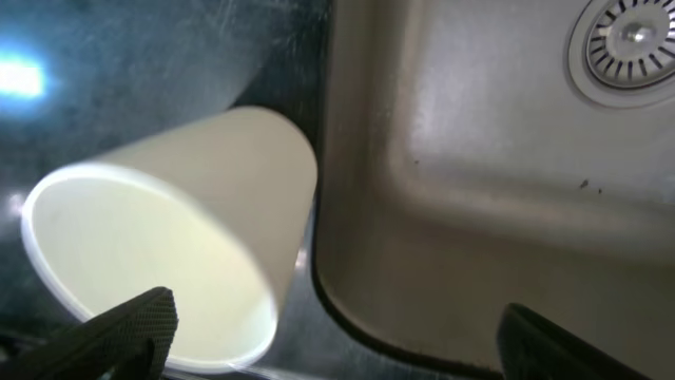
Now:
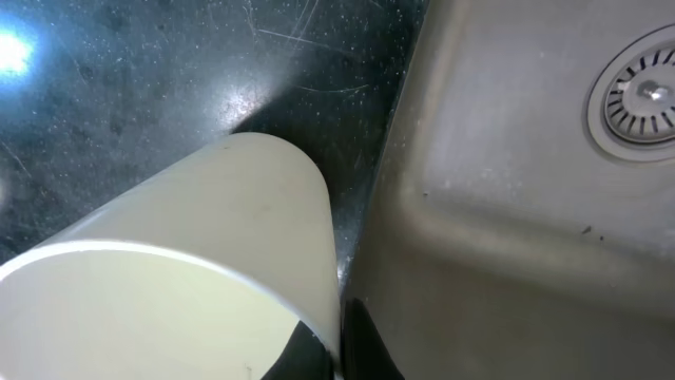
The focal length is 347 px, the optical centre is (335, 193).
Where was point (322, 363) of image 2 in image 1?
on the gripper
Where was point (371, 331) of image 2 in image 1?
on the gripper
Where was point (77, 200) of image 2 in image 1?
hidden
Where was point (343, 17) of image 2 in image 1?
out of view
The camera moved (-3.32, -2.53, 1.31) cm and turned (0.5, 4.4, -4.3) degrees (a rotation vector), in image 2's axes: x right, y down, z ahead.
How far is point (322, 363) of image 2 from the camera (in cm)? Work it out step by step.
Match in image 1: it moves with the camera, so can't triangulate
Depth ~ 6.7 cm
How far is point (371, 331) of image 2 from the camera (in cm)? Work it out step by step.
Match in image 1: it moves with the camera, so can't triangulate
Depth ~ 7.7 cm
